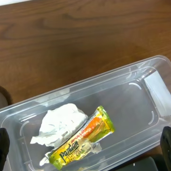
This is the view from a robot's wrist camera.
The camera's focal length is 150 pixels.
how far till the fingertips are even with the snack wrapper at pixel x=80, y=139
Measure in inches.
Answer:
5.6 inches
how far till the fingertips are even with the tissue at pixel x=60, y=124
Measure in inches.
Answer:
6.4 inches
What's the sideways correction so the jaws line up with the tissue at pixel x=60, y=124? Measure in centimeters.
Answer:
left 4.2 centimeters
